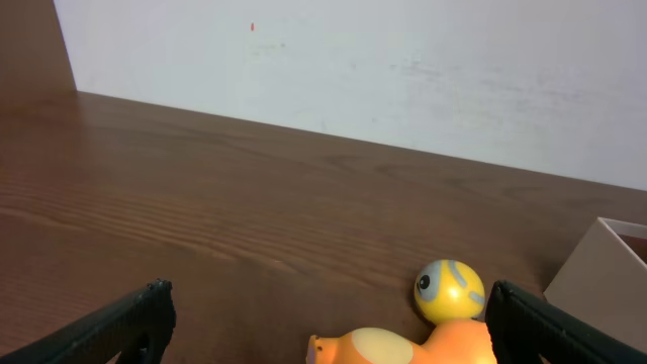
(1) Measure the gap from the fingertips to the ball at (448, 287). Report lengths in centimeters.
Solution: It's 20.3 cm.
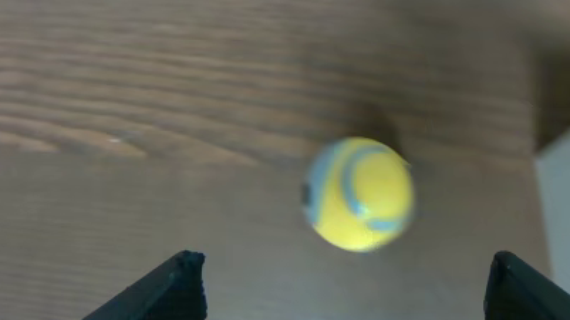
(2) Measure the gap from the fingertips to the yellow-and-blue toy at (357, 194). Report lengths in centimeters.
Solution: It's 12.5 cm.
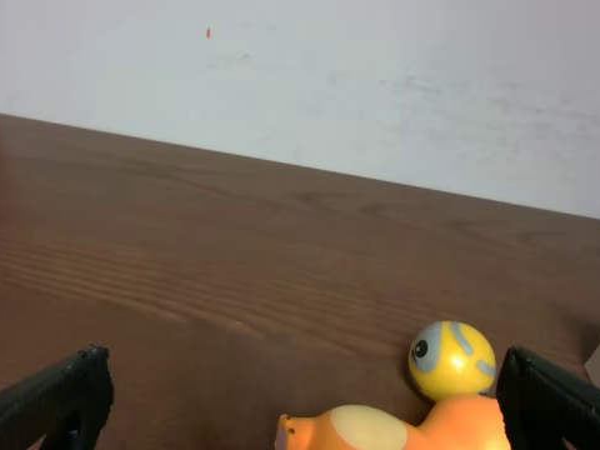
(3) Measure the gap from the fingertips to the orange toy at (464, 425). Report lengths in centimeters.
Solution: It's 16.5 cm.
